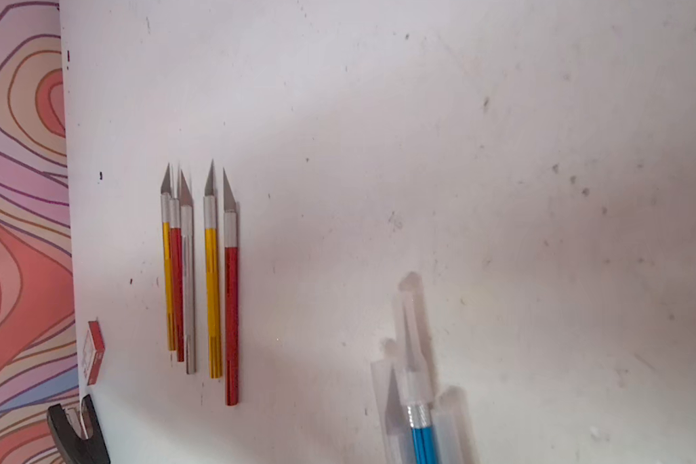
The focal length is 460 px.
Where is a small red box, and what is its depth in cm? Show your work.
Position in the image: (94, 347)
Endpoints: (86, 385), (98, 322)
Size in the image = √((98 − 86)² + (385 − 322)²) = 64 px
True size ≈ 7.5 cm
Depth = focal length × true size / size in the image = 460 × 7.5 / 64 = 53.9 cm
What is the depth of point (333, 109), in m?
0.212
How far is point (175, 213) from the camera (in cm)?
34.4
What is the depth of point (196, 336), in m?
0.336
